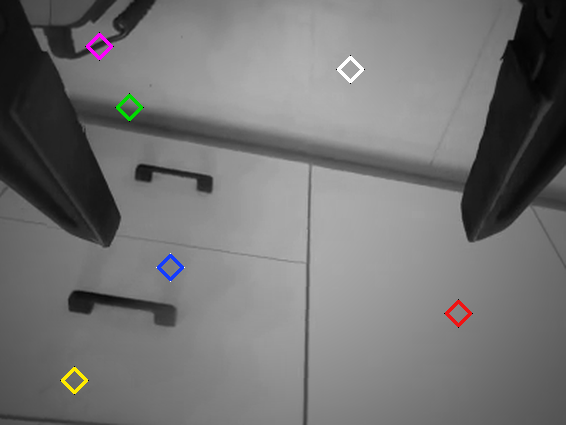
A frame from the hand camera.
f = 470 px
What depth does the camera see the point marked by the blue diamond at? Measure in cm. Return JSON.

{"value_cm": 51.3}

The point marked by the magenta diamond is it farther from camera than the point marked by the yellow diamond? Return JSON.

{"value": true}

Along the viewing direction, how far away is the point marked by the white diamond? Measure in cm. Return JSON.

{"value_cm": 71.0}

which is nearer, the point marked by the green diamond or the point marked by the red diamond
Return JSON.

{"value": "point marked by the red diamond"}

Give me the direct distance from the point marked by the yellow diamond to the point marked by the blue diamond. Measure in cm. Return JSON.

{"value_cm": 14.7}

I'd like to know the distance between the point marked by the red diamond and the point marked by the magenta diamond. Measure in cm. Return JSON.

{"value_cm": 63.5}

